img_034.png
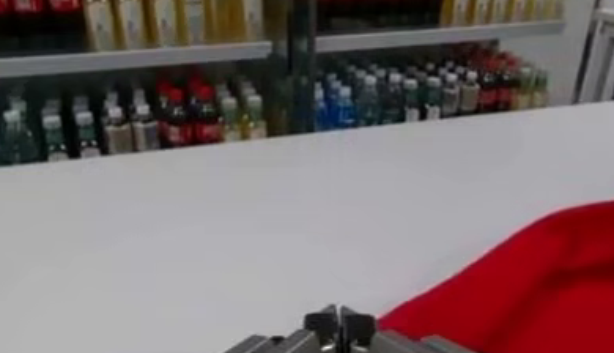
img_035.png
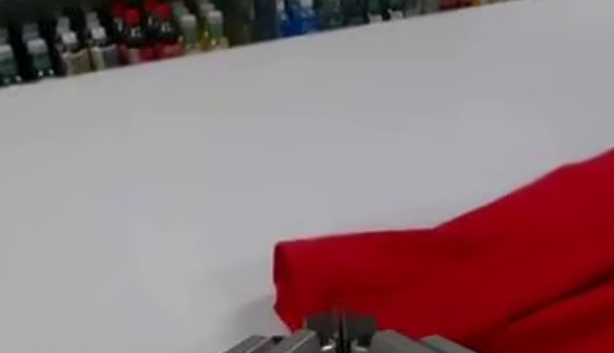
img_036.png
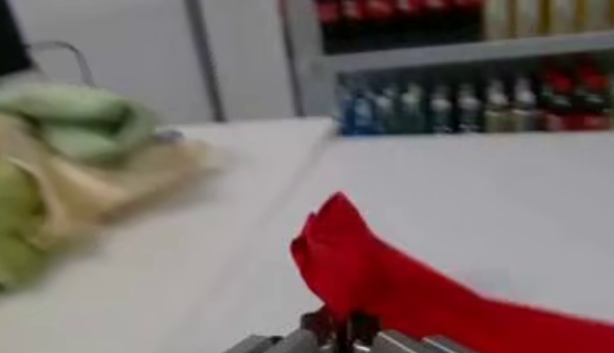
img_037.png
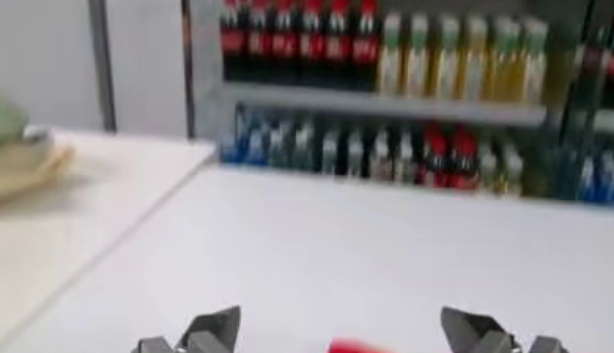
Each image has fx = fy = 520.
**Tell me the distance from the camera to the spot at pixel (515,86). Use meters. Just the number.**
1.327

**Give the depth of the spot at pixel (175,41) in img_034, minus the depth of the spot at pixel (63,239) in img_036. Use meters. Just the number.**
0.750

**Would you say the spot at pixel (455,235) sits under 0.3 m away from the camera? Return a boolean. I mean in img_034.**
False

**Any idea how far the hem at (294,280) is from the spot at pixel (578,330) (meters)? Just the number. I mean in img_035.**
0.139

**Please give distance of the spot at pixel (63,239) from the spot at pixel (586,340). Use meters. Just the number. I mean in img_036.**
0.463

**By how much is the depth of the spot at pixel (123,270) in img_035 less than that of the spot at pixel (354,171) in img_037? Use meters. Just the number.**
1.158

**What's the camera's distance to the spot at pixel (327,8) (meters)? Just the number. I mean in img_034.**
1.385

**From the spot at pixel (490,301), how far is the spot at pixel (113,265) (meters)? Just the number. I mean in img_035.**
0.209

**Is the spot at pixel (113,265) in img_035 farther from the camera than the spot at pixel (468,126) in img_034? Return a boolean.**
False

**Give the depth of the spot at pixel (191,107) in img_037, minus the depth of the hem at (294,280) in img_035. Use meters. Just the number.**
1.119

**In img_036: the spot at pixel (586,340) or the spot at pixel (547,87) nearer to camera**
spot at pixel (586,340)

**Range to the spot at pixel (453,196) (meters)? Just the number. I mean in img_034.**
0.464

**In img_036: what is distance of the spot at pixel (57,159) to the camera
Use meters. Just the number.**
0.538

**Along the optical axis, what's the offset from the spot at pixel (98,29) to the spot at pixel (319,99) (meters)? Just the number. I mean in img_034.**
0.264

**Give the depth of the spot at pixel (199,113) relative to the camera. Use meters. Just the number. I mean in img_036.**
2.324

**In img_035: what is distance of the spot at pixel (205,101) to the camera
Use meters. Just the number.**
0.467

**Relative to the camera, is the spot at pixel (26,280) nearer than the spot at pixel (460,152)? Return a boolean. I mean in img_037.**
True

